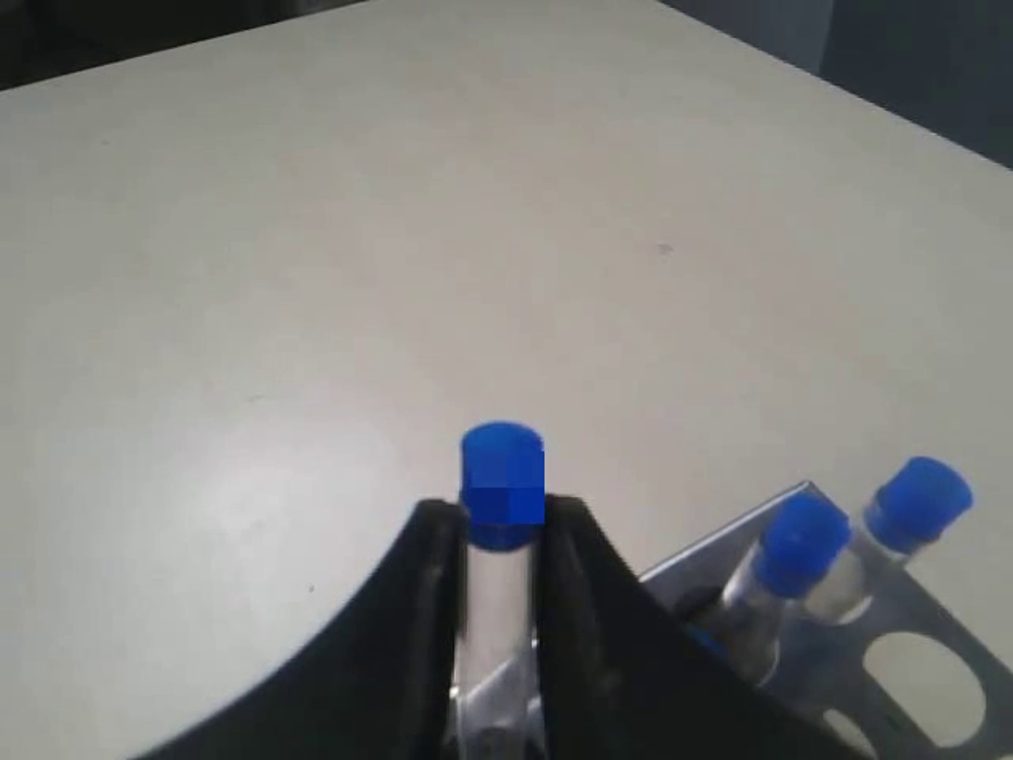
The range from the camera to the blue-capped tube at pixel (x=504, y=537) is 4 inches.
